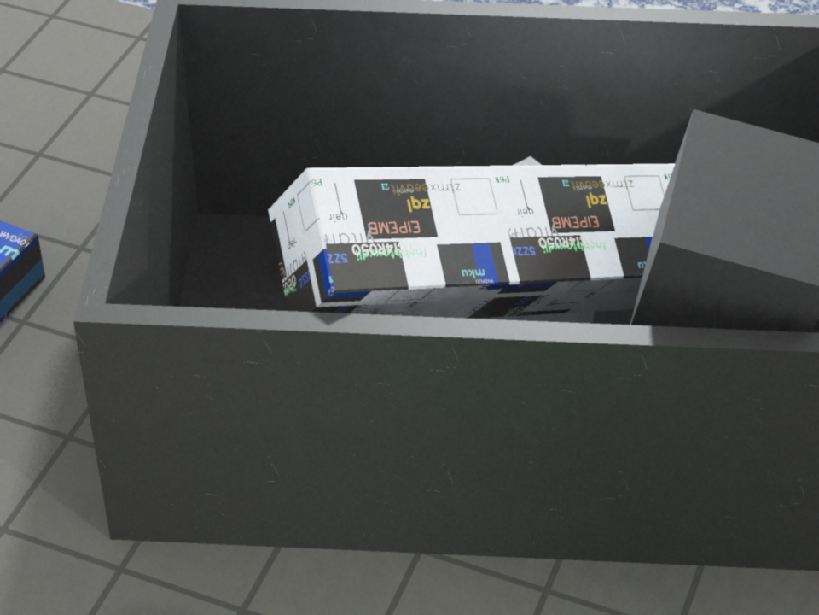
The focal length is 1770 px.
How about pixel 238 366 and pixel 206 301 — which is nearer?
pixel 238 366

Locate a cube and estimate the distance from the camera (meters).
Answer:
[735, 232], 0.609 meters

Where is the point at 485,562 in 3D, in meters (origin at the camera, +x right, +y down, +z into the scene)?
(0.030, 0.099, 0.687)

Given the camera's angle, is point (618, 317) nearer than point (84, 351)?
No

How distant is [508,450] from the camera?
0.65 metres

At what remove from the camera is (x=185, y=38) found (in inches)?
29.82

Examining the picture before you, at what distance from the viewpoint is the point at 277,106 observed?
780mm

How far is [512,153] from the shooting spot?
79.3 centimetres

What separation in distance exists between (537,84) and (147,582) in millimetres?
269

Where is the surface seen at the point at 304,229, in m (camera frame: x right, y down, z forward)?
(-0.037, -0.028, 0.627)

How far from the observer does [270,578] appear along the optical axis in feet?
2.23

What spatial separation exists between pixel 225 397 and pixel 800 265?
8.13 inches

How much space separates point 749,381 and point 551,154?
0.21 m

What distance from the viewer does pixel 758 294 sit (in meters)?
0.61

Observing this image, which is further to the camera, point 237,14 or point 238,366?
point 237,14

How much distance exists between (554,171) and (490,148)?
0.407 feet

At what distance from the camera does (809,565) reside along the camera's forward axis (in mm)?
683

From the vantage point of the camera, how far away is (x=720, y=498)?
2.159 ft
